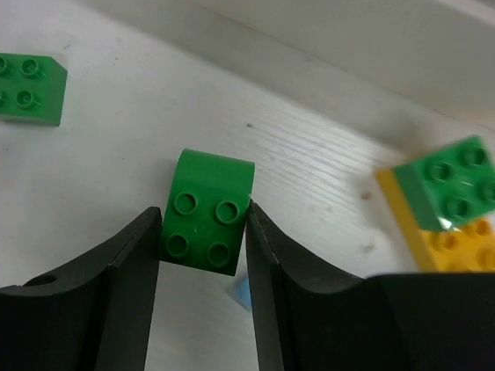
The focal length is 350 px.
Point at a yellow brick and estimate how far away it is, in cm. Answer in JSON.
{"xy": [464, 249], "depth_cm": 15.5}
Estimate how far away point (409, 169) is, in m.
0.147
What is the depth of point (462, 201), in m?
0.137
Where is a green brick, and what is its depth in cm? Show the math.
Pixel: (25, 85)
Opposite edges: (20, 120), (28, 54)
Size in pixels = √((28 − 20)² + (120 − 54)²) = 66 px
Physical size ≈ 3.3 cm
Depth = focal length × physical size / size in pixels = 350 × 3.3 / 66 = 17.5 cm
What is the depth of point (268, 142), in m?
0.183
